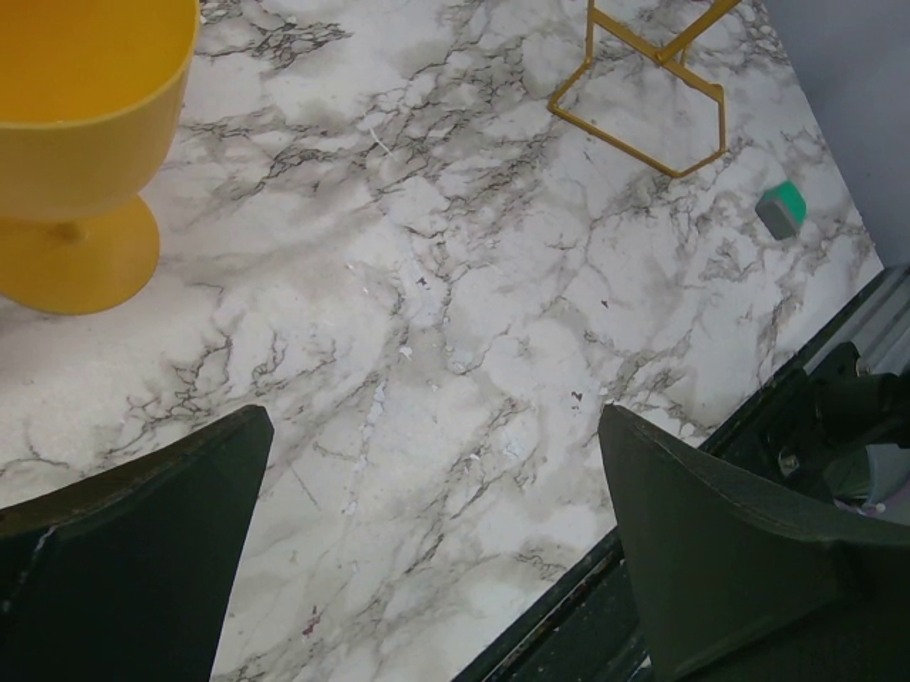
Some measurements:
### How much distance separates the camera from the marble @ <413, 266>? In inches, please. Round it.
14

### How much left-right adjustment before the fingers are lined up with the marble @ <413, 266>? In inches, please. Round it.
1 to the left

